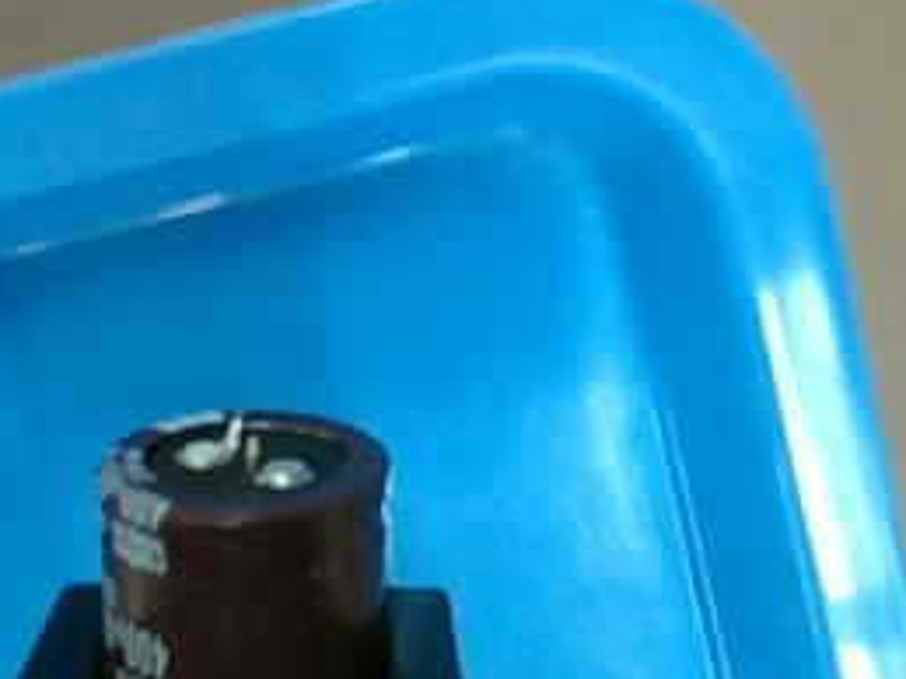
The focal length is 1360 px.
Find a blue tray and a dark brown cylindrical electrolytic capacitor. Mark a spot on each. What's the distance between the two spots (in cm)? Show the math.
Blue tray: pixel (491, 211), depth ≈ 19.7 cm
Dark brown cylindrical electrolytic capacitor: pixel (243, 516), depth ≈ 12.7 cm
Gap across the image ≈ 4.2 cm
Depth gap = 19.7 - 12.7 = 7.0 cm
Total distance = √(gap across the image² + depth gap²) = √(4.2² + 7.0²) = 8.2 cm
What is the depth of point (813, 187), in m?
0.163
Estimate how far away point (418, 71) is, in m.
0.165
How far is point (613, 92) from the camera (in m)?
0.165
